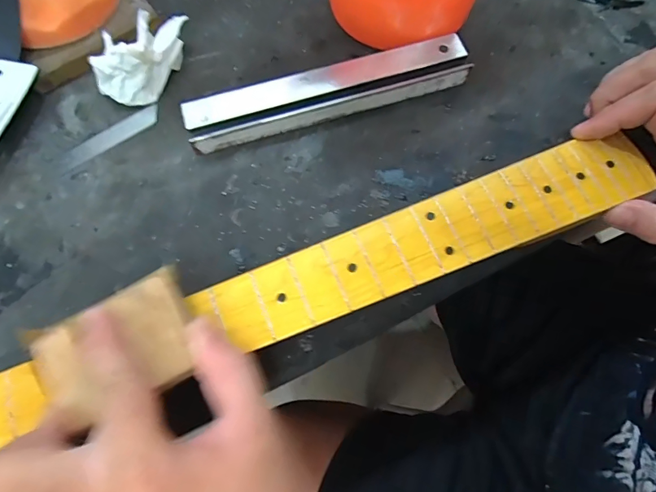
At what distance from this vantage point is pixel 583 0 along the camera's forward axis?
0.361 metres

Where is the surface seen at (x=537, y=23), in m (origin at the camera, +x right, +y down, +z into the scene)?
(0.186, -0.198, 0.352)

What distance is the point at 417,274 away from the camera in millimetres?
253

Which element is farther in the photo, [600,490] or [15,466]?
[600,490]

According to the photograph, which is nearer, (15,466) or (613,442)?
(15,466)

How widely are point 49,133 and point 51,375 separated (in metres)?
0.209

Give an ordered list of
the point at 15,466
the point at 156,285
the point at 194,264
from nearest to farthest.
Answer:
the point at 15,466 → the point at 156,285 → the point at 194,264

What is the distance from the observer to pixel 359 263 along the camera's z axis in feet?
0.835

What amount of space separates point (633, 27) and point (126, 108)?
1.452ft

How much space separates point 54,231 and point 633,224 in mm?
411

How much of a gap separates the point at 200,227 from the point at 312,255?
9.4cm

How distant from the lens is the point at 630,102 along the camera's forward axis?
0.849 feet

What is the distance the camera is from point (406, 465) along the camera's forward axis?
41.9cm

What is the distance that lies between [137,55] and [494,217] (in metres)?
0.290

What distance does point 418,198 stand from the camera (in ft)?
0.986

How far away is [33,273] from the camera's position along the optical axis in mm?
282

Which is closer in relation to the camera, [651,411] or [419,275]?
[419,275]

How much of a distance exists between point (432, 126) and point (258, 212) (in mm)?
157

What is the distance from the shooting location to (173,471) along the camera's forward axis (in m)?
0.174

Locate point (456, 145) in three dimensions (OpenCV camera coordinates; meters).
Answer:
(0.103, -0.080, 0.314)

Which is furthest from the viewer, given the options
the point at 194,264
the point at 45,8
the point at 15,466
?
the point at 45,8

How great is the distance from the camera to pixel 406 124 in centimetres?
32.0

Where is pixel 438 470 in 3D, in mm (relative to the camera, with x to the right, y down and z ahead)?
(115, 234, 413)
